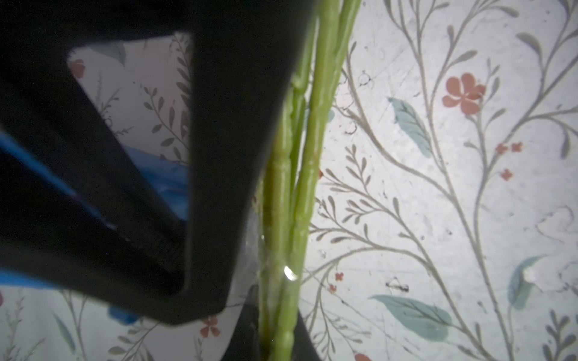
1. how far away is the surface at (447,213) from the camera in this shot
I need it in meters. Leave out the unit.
0.088
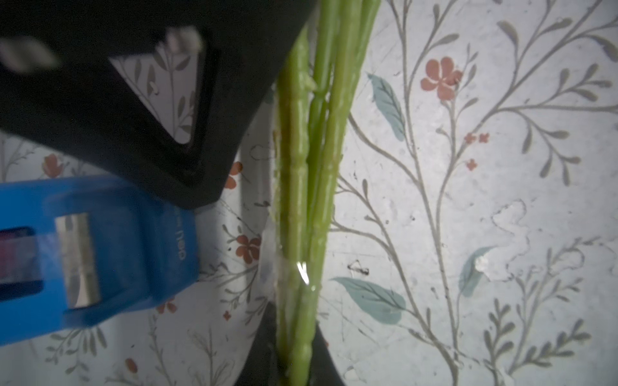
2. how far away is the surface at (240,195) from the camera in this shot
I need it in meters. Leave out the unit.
0.101
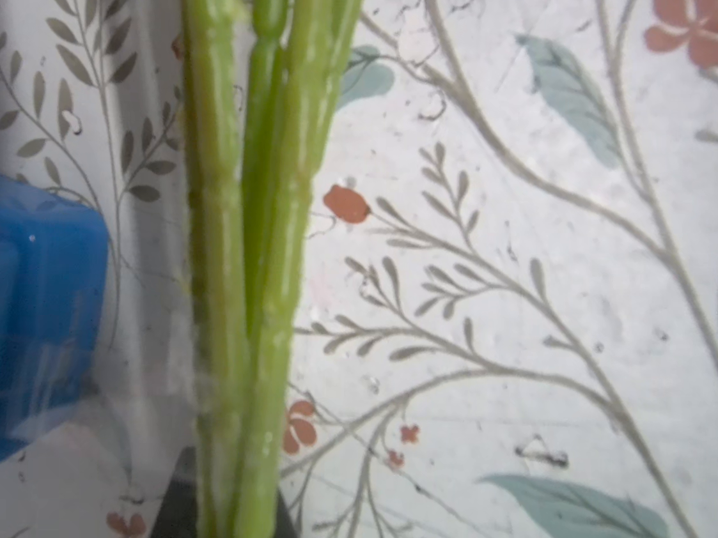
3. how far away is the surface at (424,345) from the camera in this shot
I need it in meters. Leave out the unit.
0.097
